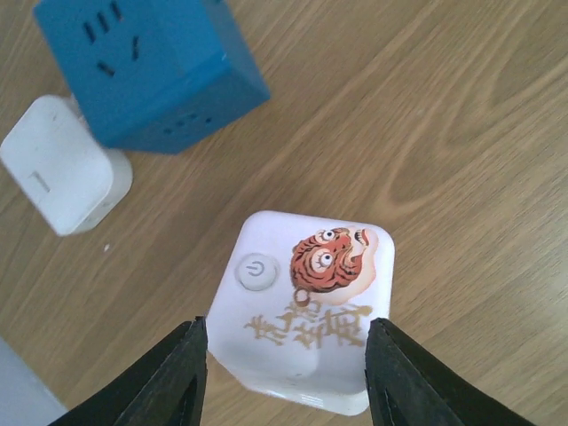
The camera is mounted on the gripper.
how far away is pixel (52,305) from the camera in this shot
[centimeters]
21.5
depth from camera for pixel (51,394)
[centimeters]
22.8
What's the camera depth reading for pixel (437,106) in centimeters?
15.4
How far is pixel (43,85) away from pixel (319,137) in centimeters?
16.2
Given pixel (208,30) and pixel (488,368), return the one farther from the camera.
pixel (488,368)
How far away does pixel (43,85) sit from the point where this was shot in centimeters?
19.8
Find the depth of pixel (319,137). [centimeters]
16.7
